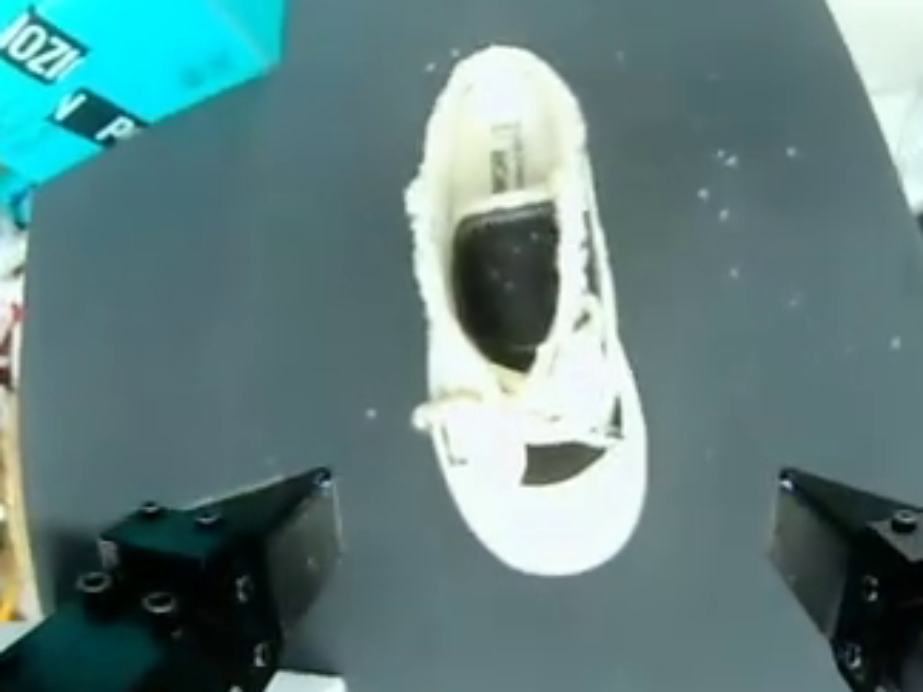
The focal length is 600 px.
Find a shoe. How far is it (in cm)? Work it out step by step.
Position in the image: (531, 414)
Endpoints: (431, 331), (613, 295)
Size in pixels = √((613 - 431)² + (331 - 295)²) = 186 px
Actual size ≈ 7.4 cm
Depth = focal length · actual size / size in pixels = 600 · 7.4 / 186 = 23.9 cm
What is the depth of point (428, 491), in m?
0.301
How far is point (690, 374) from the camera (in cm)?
30.1
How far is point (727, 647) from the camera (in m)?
0.261
